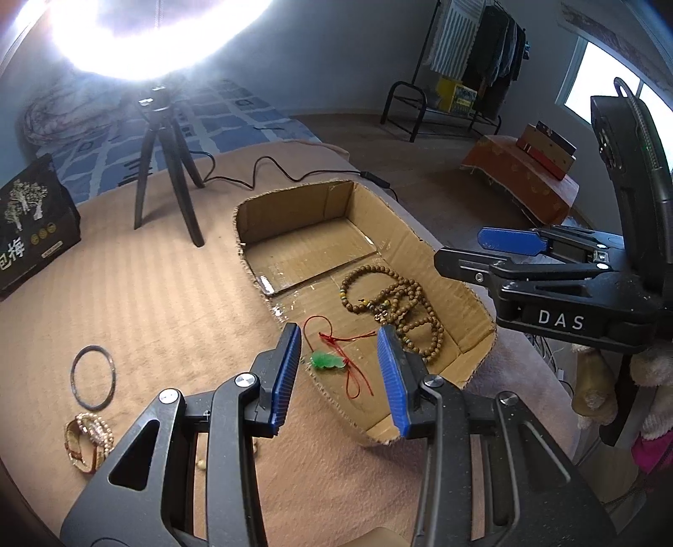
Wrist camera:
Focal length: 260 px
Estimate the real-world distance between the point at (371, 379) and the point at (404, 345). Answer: 1.9 inches.
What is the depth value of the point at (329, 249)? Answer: 12.4 inches.
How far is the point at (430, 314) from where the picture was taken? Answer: 10.7 inches.
